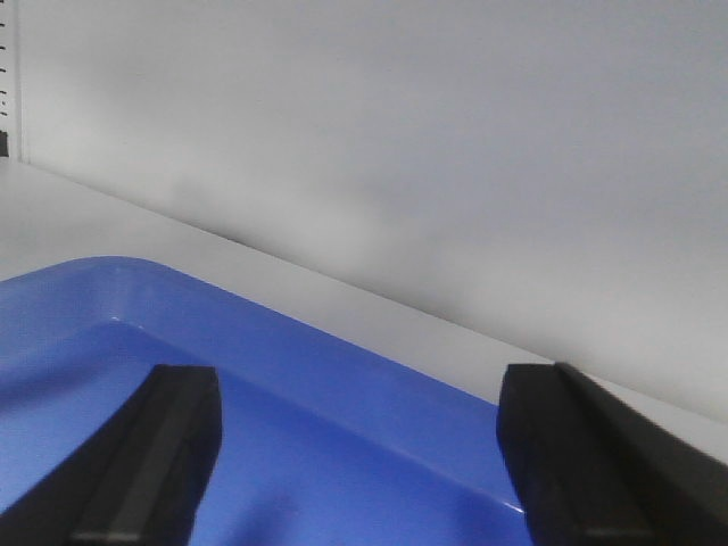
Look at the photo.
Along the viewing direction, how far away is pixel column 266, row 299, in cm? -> 38.5 cm.
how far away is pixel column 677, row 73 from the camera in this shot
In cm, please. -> 31.5 cm.
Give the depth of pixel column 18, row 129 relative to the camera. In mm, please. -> 541 mm.
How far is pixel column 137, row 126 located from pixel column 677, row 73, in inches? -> 15.9 in.
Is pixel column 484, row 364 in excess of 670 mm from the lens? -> No.
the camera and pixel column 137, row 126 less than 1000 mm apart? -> Yes.
